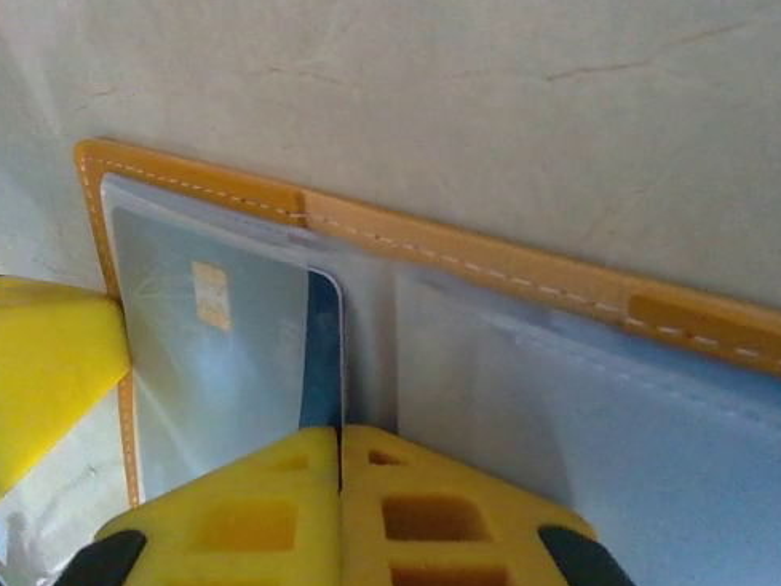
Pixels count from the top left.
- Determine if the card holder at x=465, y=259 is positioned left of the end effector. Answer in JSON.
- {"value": false}
